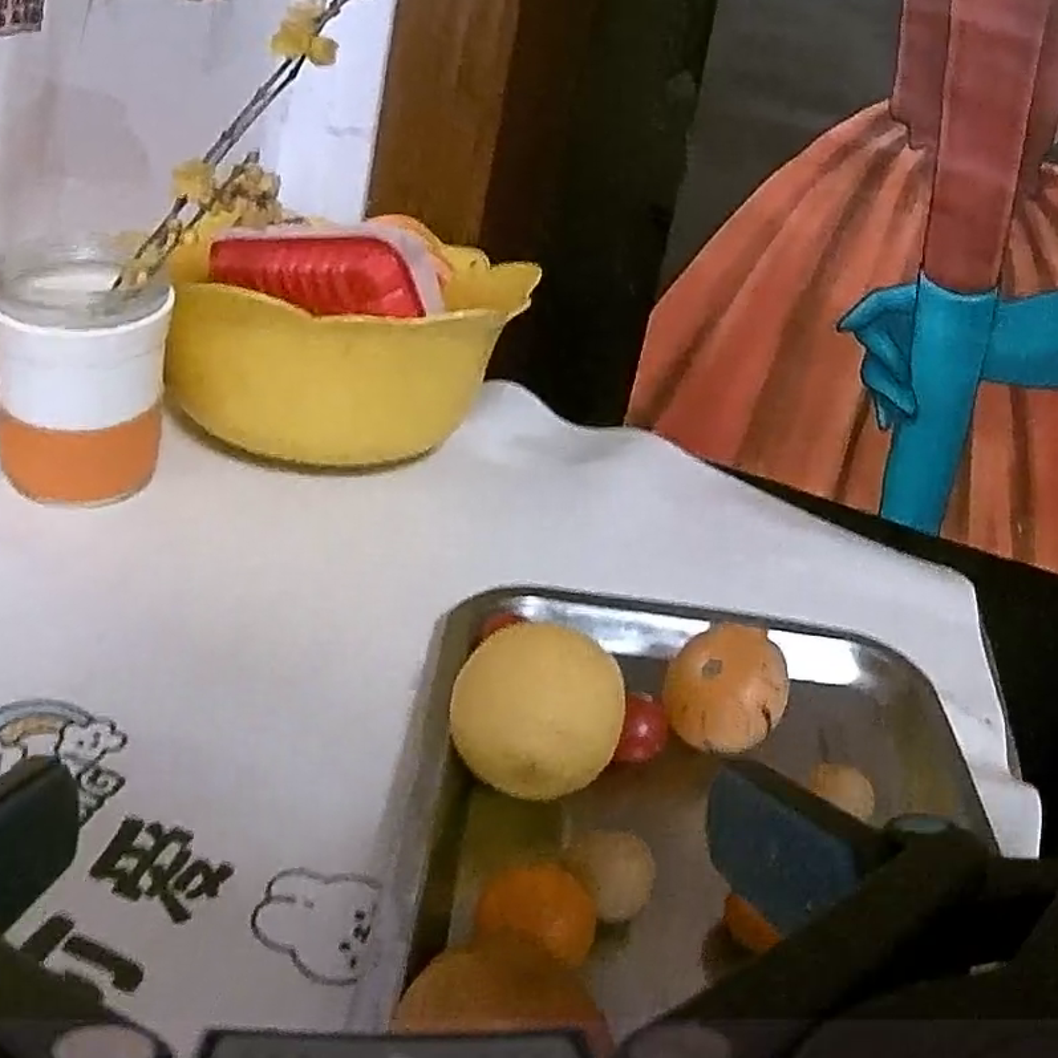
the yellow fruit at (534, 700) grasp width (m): 0.055
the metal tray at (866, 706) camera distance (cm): 36.9
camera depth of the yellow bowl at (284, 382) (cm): 45.0
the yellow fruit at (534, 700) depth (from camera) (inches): 11.6
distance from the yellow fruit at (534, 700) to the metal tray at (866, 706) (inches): 6.7
